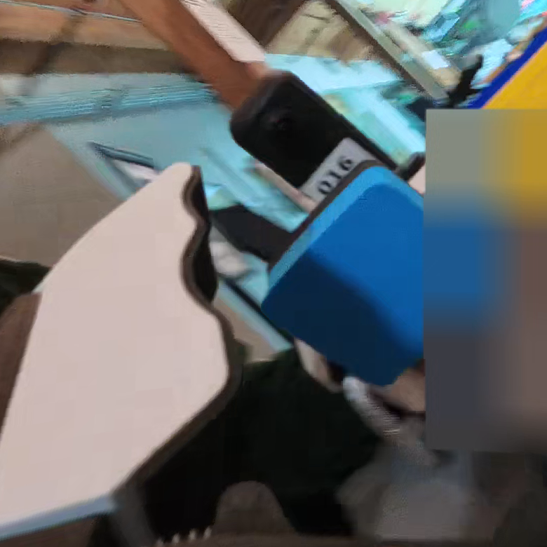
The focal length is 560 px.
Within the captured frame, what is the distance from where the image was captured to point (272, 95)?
0.272 metres

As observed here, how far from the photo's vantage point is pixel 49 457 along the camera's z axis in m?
0.075

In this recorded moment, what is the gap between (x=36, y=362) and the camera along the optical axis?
8.7 cm

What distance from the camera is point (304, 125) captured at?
28.0cm

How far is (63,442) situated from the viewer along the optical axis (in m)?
0.076

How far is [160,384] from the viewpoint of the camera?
0.264 ft

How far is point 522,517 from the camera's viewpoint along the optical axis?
0.059 m

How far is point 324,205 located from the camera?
206 millimetres

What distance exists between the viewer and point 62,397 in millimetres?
81
